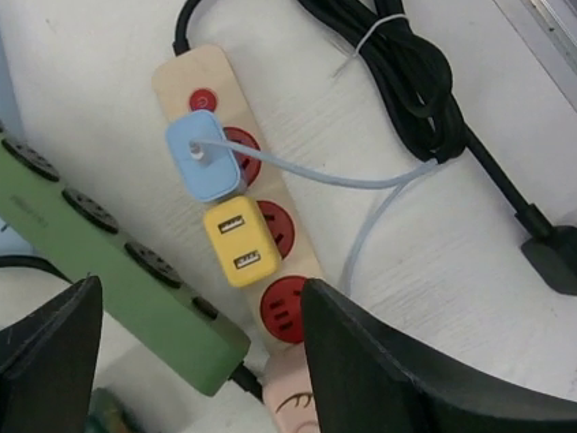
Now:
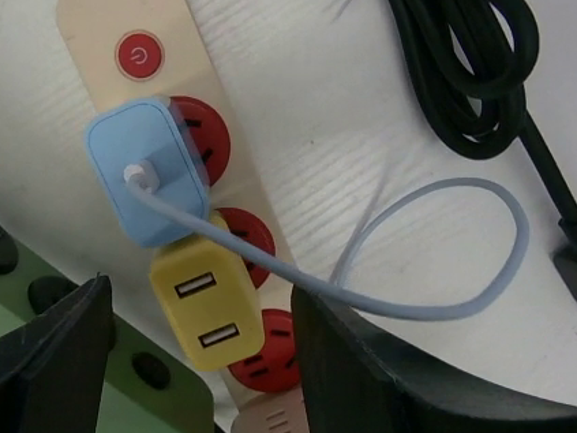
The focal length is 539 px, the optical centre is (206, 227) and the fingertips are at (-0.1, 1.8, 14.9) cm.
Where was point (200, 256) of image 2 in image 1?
[235, 206]
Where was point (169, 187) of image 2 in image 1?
[216, 162]
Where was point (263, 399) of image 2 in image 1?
[288, 347]
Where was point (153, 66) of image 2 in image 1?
[211, 108]
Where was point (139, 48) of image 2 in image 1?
[203, 97]
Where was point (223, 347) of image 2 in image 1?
[249, 269]
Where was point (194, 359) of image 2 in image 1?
[231, 278]
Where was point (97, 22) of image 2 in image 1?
[176, 83]
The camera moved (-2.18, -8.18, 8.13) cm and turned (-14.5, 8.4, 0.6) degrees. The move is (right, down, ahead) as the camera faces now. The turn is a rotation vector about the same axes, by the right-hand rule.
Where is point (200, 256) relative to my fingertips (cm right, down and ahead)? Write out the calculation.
Same point in image 1: (235, 206)
Lens distortion: small
Without the rotation = (235, 206) rotated by (14.5, -8.4, -0.6) degrees = (154, 65)
Disparity in y = 65 - 256 = -191 px
Pixels from centre = 65 - 227 = -162 px
Depth = (focal length * move down - pixels from centre * move ahead) / disparity = (539 * (-8.18) - (-162) * 8.13) / (-191) = (-4409.02 - (-1317.06)) / (-191) = -3091.96 / (-191) = 16.2 cm
Right of the camera = (x - centre x) * depth / focal length = (200 - 206) * 16.2 / 539 = -0.2 cm
Down from the camera = (y - centre y) * depth / focal length = (256 - 227) * 16.2 / 539 = 0.9 cm
From the fingertips = (right, down, depth) - fingertips = (-0.2, 0.9, 16.2) - (-0.1, 1.8, 14.9) = (-0.1, -0.9, 1.3) cm
Is that point where the fingertips would close? no
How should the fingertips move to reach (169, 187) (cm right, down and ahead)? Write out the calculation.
Same point in image 1: (216, 162)
Lens distortion: small
Without the rotation = (216, 162) rotated by (14.5, -8.4, -0.6) degrees = (133, 15)
Disparity in y = 15 - 187 = -172 px
Pixels from centre = 15 - 227 = -212 px
Depth = (focal length * move down - pixels from centre * move ahead) / disparity = (539 * (-8.18) - (-212) * 8.13) / (-172) = (-4409.02 - (-1723.56)) / (-172) = -2685.46 / (-172) = 15.6 cm
Right of the camera = (x - centre x) * depth / focal length = (169 - 206) * 15.6 / 539 = -1.1 cm
Down from the camera = (y - centre y) * depth / focal length = (187 - 227) * 15.6 / 539 = -1.2 cm
From the fingertips = (right, down, depth) - fingertips = (-1.1, -1.2, 15.6) - (-0.1, 1.8, 14.9) = (-1.0, -3.0, 0.7) cm
Is that point where the fingertips would close? no
